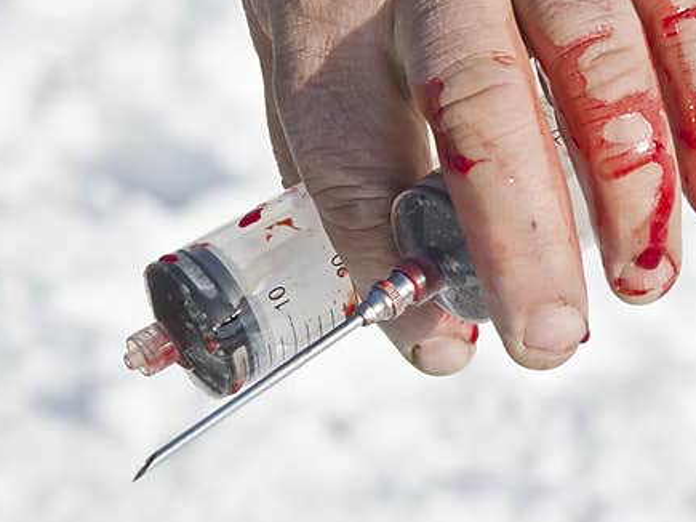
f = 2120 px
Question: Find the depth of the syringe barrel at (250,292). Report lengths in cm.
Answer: 43.3

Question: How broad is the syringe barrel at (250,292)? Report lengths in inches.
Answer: 1.2

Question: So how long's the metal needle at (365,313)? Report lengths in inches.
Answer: 2.7

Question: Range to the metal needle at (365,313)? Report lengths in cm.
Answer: 39.2

